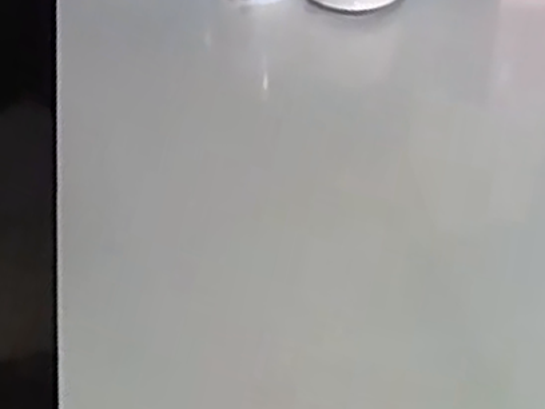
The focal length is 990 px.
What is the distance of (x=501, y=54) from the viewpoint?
0.980 meters

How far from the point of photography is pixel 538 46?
95.4 centimetres

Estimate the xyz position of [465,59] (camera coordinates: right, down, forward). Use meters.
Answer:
(0.197, -0.148, 1.010)

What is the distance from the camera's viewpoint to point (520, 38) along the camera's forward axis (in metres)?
0.949

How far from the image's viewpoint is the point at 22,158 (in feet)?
7.609

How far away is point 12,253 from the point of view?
2.144 meters

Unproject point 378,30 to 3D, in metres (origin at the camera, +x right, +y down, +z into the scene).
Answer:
(0.094, -0.154, 0.875)

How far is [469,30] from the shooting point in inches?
38.37

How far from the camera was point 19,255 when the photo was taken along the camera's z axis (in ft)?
7.044

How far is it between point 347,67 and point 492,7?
149 mm

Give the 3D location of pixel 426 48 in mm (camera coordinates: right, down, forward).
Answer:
(160, -161, 1023)

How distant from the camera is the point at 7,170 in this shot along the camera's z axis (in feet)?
7.431

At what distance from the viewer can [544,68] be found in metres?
0.974
